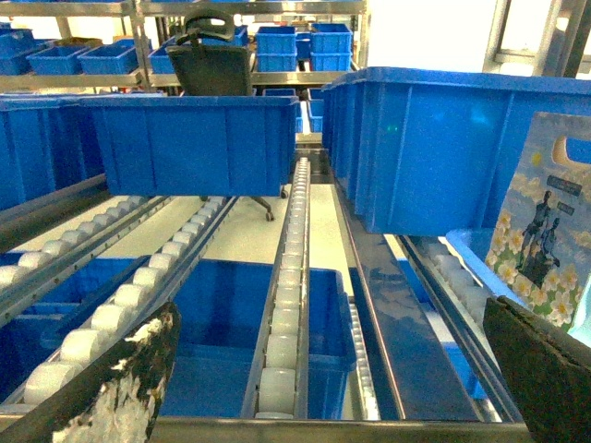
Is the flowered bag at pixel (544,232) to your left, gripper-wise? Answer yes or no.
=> No.
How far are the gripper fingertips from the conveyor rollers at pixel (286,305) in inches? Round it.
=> 10 inches.
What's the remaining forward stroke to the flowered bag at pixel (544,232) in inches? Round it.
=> 7 inches.
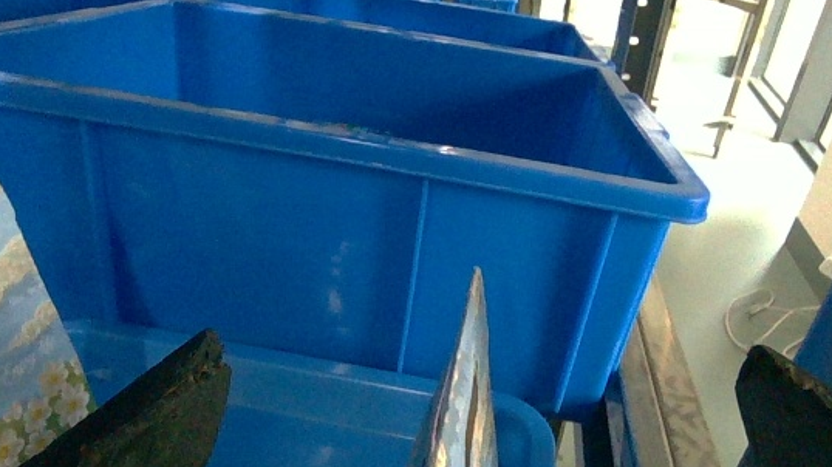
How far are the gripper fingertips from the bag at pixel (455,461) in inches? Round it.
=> 4 inches.
